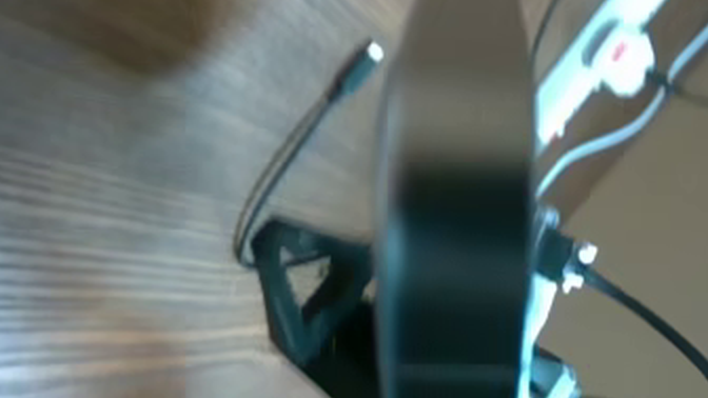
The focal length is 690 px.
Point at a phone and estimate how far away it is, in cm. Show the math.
Pixel: (456, 226)
Opposite edges: (378, 247), (531, 250)
Size in pixels = sqrt((531 - 378)^2 + (250 - 247)^2) = 153 px
Real size: about 1.2 cm
Distance from the camera = focal length * real size / size in pixels = 690 * 1.2 / 153 = 5.4 cm
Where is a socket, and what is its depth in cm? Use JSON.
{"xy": [610, 32], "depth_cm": 56.9}
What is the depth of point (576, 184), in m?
0.897
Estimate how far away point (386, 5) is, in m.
0.362
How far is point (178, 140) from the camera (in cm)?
31.3
